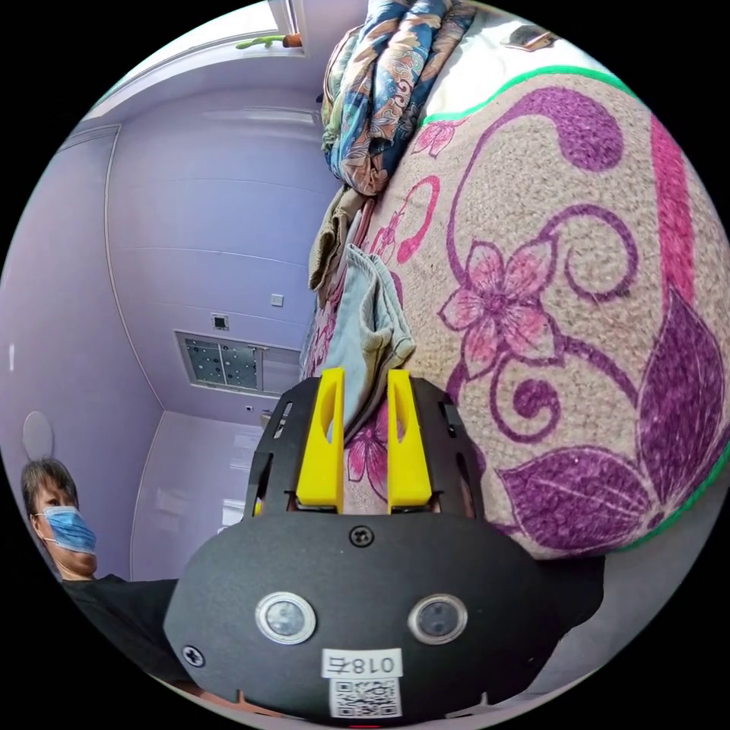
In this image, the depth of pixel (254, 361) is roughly 203.8cm.
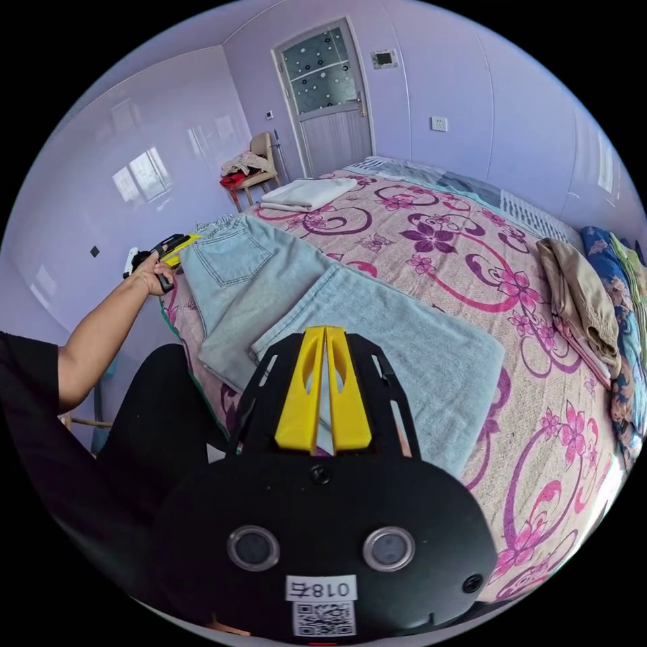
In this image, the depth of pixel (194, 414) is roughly 28.2cm.
